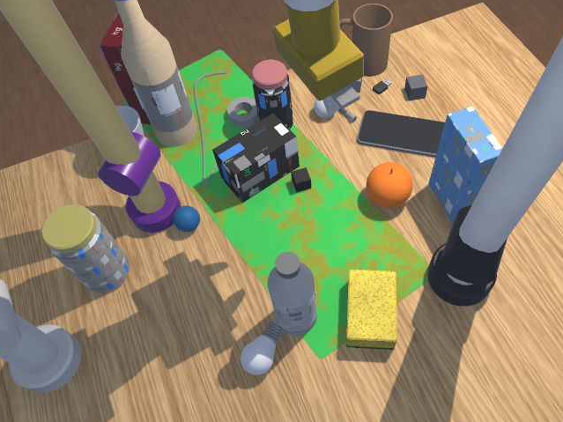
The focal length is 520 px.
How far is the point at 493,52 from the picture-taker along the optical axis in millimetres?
1023

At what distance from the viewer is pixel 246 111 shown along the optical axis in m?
0.99

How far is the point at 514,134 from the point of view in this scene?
0.50 meters

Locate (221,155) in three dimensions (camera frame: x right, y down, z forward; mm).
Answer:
(-94, -88, 839)

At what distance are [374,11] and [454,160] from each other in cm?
37.4

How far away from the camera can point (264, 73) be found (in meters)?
0.86

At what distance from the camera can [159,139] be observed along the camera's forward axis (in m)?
0.97

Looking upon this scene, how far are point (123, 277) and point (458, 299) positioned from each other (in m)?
0.50

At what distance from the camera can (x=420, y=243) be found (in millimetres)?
817

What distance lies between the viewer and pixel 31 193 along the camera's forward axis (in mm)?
936

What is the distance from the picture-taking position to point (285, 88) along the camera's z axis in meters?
0.87

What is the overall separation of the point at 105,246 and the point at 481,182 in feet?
1.76

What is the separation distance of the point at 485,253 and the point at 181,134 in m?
0.56

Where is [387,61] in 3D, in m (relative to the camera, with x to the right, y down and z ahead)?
(0.204, -0.288, 1.011)

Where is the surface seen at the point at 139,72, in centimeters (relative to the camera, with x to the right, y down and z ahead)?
(-21.5, -21.0, 81.5)

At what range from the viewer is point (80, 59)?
2.015 ft

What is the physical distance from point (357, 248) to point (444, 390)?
0.806 ft

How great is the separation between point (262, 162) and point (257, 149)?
0.02m
